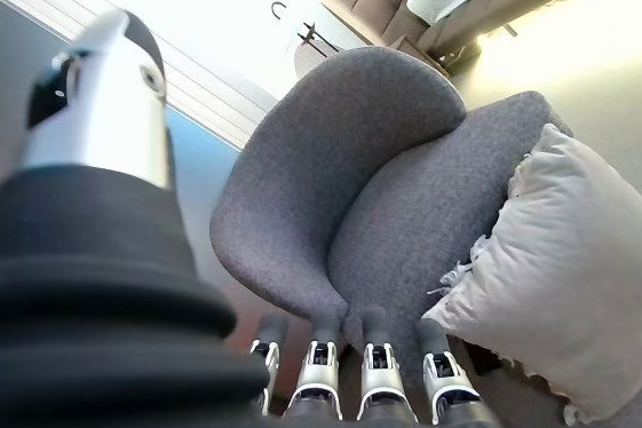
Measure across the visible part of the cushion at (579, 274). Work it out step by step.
Actual size ≈ 35.2 cm
Edge pixels: (519, 364), (636, 192)
Size in pixels = √((636 − 519)² + (364 − 192)²) = 208 px
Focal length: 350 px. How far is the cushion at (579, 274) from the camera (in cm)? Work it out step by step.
Distance from the camera = focal length × actual size / size in pixels = 350 × 35.2 / 208 = 59.2 cm
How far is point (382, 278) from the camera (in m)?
0.78
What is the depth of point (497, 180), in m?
0.71
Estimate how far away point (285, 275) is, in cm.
88.9
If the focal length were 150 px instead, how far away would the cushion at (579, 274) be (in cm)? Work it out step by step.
Distance from the camera = focal length × actual size / size in pixels = 150 × 35.2 / 208 = 25.4 cm
